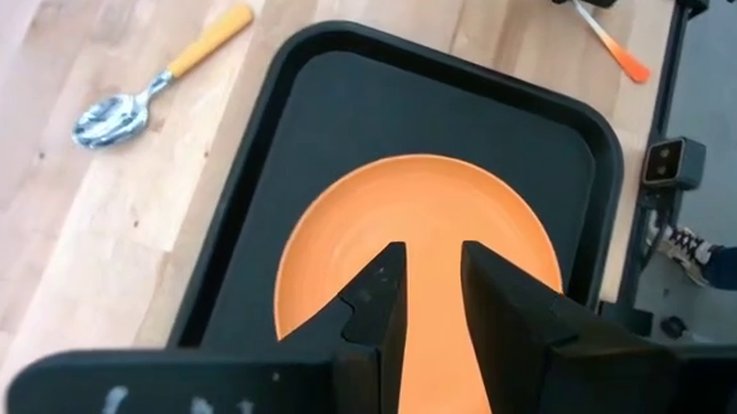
Which is in closer range of the fingertips, the tray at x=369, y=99 or the spoon at x=113, y=120? Format: JSON
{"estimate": "tray"}

